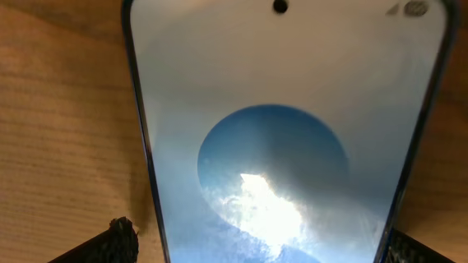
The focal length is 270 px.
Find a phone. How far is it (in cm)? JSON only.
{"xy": [287, 85], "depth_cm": 6.8}
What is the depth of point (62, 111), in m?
0.083
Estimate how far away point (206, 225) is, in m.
0.089
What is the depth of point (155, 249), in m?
0.108
